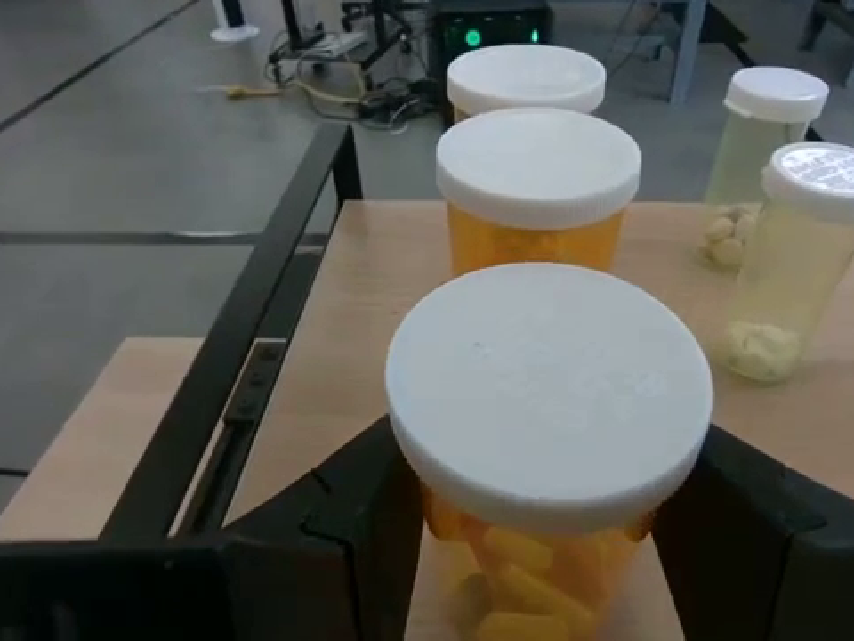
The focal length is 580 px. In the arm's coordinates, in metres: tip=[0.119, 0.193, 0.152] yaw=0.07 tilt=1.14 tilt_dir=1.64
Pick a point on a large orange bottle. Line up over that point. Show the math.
Large orange bottle: at (543, 453)
Spot straight below the gripper: (527, 426)
Gap right in the image ≈ -0.002 m
Gap up in the image ≈ -0.026 m
Image right, in the arm's axes = (cos(yaw), sin(yaw)) = (cos(0.07), sin(0.07)) = (0.998, 0.070)
Image up, in the arm's axes = (-sin(yaw), cos(yaw)) = (-0.070, 0.998)
Move = gap right × image right + gap up × image up = -0.002 × (0.998, 0.070) + (-0.026) × (-0.070, 0.998) = (0.000, -0.026) m
Goal = tip + move = (0.119, 0.193) + (0.000, -0.026) = (0.119, 0.167) m
Distance to move = √(0.000² + (-0.026)²) = 0.026 m
Lined up before the move (within 0.02 m)? 0.026 ≥ 0.02, so no
